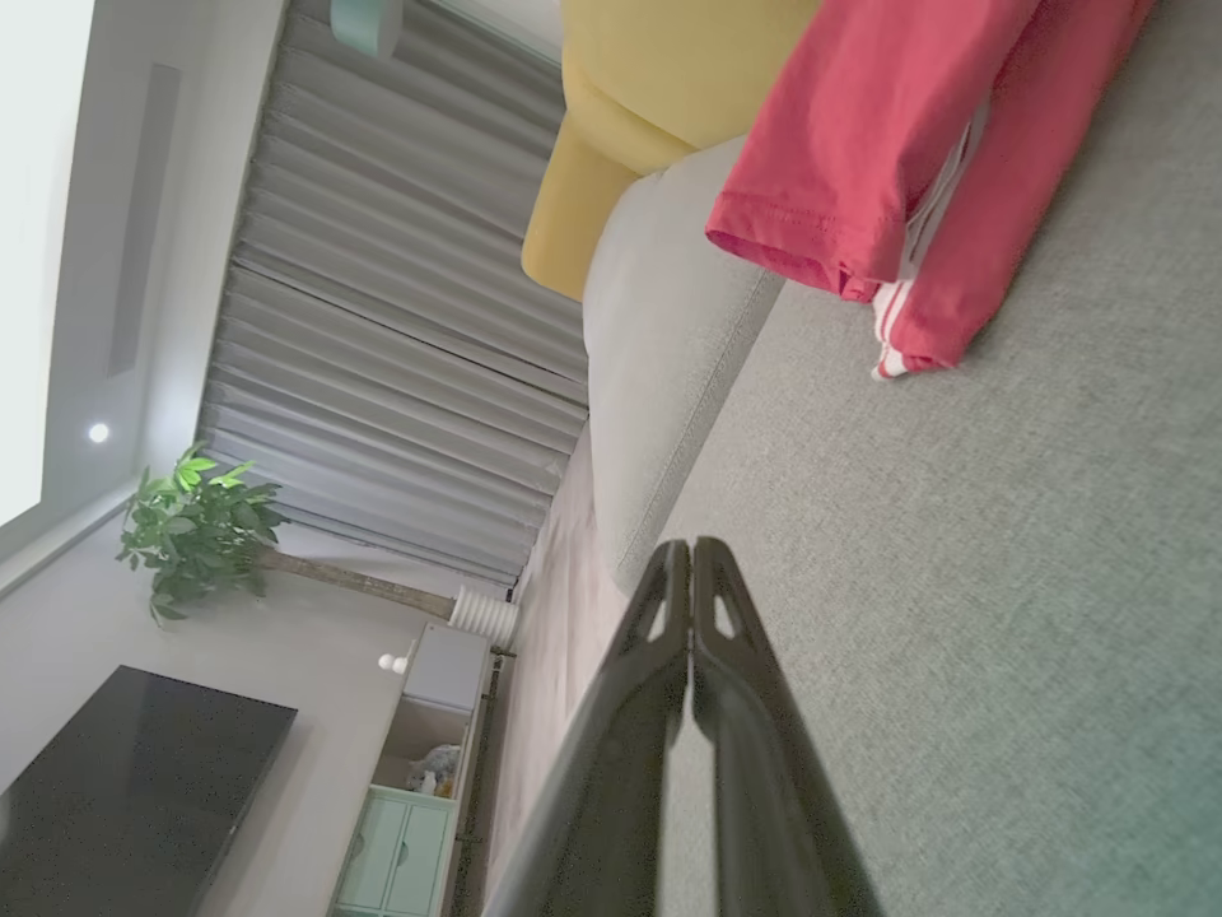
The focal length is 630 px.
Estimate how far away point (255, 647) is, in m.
2.901
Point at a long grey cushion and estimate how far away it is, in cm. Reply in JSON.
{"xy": [1116, 549], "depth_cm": 13.4}
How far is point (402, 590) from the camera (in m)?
3.472
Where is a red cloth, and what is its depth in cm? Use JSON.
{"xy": [901, 61], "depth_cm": 20.8}
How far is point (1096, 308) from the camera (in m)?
0.158
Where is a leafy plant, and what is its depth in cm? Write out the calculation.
Location: (200, 520)
Endpoints: (179, 461), (218, 589)
Size in the image = √((218 − 179)² + (589 − 461)²) = 134 px
Physical size ≈ 64.9 cm
Depth = focal length × physical size ÷ size in the image = 630 × 64.9 ÷ 134 = 305.1 cm
